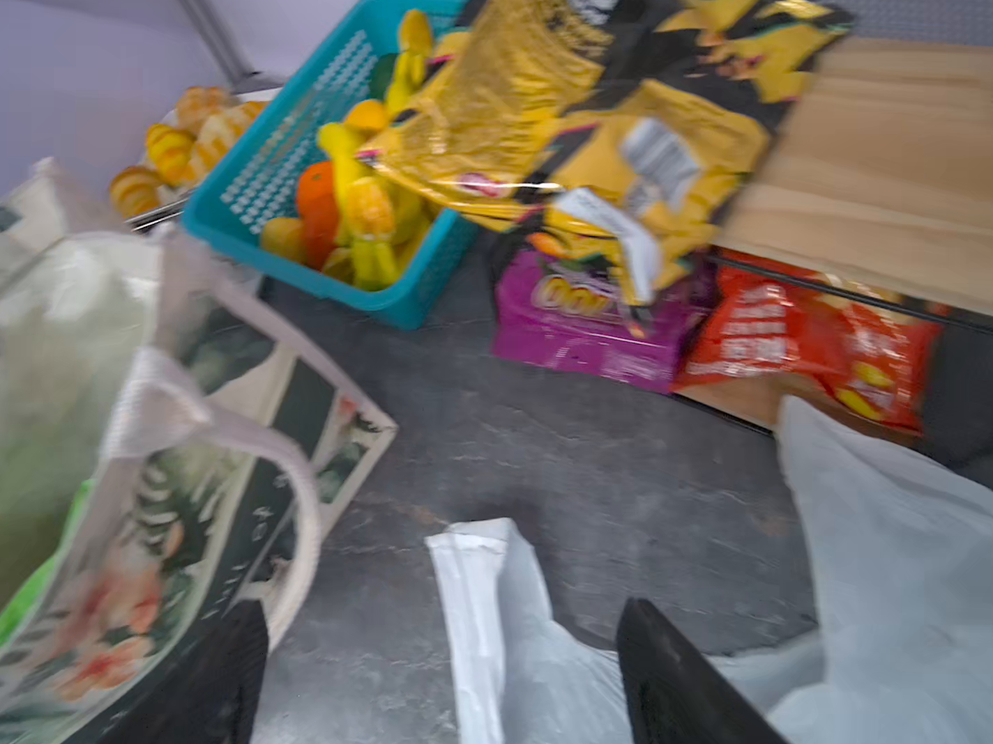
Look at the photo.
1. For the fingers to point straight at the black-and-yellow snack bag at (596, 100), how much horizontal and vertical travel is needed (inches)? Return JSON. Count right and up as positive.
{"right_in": 3.0, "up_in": 3.5}
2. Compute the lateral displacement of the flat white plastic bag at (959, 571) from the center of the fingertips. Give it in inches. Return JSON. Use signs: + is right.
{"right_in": 10.9}
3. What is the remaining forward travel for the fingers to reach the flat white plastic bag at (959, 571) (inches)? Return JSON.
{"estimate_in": 4.3}
